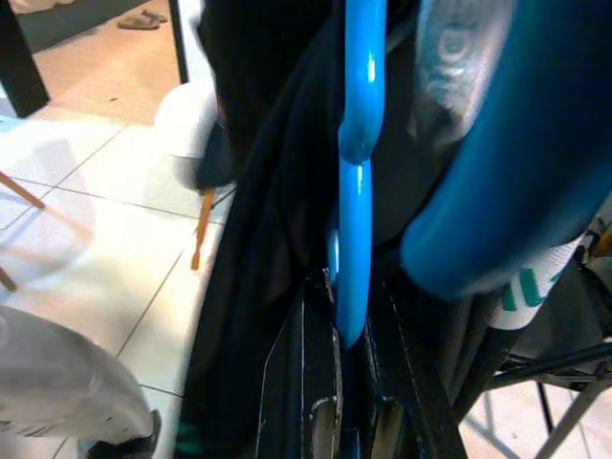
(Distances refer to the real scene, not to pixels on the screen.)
Between point column 230, row 360 and point column 74, row 366, the distance is 14.3 in.
Between point column 268, row 403 and point column 533, row 79, the distance is 3.5 in.
Between point column 255, row 243 and point column 588, row 71, the distance is 3.4 in.
When point column 230, row 360 and point column 74, row 366 are compared by camera distance, the farther is point column 74, row 366.
The distance from the camera to point column 255, row 243 comes out to 4.1 in.
Point column 533, row 79 lies at roughly 3.5 in from the camera.
The camera is separated from point column 268, row 403 by 2.7 in.
